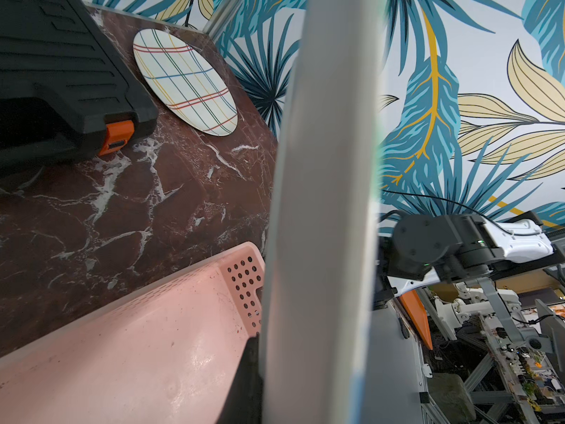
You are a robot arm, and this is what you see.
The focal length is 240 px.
How far does the point at (179, 58) lie from the point of view of this shot?
A) 227.3 cm
B) 110.8 cm
C) 466.3 cm
D) 54.0 cm
Answer: D) 54.0 cm
From this vantage point, how far off is the point at (150, 130)?
A) 33.6 cm
B) 22.5 cm
Answer: A) 33.6 cm
What's the straight distance from the point at (91, 137) over to the point at (417, 22)?
A) 72.3 cm
B) 42.7 cm
Answer: A) 72.3 cm
is the point at (442, 317) nearer to camera compared to the point at (486, 155)
A) Yes
B) No
Answer: B) No
Say the depth of the point at (417, 22).
A) 58.9 cm
B) 125.2 cm
C) 13.0 cm
D) 27.7 cm
Answer: A) 58.9 cm
